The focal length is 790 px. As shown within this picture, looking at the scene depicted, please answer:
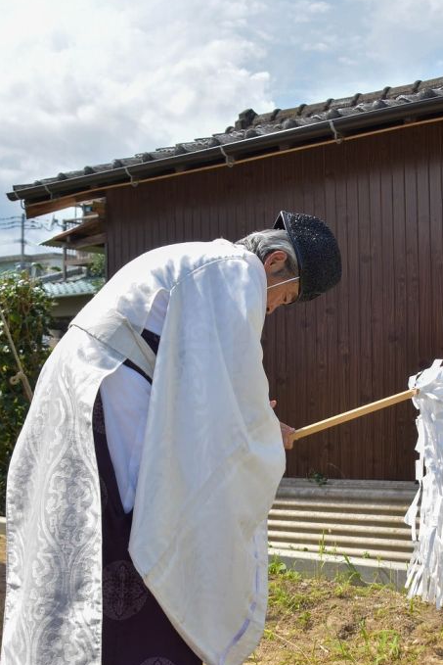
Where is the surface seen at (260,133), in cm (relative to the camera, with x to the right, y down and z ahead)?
(28, -140, 562)

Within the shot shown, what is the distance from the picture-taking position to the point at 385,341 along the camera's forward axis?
18.0ft

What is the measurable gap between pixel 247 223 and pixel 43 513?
4.14 meters

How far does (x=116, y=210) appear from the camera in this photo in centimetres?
679

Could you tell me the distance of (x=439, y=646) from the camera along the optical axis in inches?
125

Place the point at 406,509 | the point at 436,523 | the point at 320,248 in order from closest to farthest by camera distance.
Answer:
the point at 320,248 < the point at 436,523 < the point at 406,509

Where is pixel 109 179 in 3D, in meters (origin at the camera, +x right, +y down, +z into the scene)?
(-0.88, -1.20, 6.28)

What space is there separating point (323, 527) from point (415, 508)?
1.62 m

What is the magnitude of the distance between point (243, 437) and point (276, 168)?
4.15 metres

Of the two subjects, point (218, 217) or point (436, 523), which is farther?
point (218, 217)

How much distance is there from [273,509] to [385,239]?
2.04 metres

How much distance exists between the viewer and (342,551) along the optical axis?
16.0 feet

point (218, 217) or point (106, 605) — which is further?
point (218, 217)

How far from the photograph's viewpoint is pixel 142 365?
2.26m

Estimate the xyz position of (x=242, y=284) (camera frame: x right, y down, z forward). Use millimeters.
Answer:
(58, -135, 2236)

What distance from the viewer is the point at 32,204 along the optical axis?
22.2ft

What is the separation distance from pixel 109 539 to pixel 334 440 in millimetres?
3688

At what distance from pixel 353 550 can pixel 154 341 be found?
3.11m

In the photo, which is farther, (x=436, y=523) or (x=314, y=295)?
(x=436, y=523)

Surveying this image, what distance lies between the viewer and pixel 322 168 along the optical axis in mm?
5788

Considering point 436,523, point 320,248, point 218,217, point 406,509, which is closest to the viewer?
point 320,248

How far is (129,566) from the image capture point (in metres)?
2.16

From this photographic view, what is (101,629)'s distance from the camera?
2.09 m
